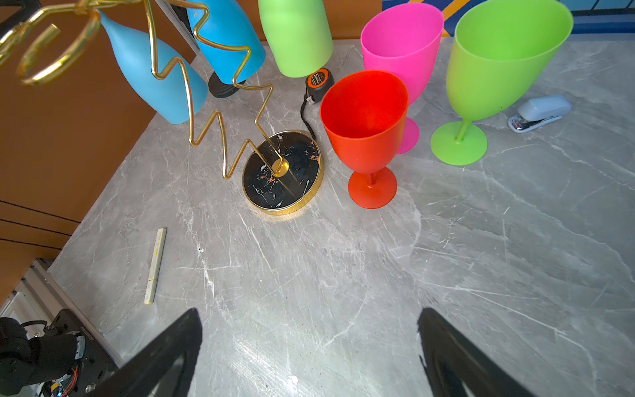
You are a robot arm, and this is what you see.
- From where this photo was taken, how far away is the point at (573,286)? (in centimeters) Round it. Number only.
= 24
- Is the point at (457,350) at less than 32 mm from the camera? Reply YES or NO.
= NO.
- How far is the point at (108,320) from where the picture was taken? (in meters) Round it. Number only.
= 0.41
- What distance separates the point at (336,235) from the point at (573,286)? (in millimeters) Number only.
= 267
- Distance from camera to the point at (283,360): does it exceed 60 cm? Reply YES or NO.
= NO.
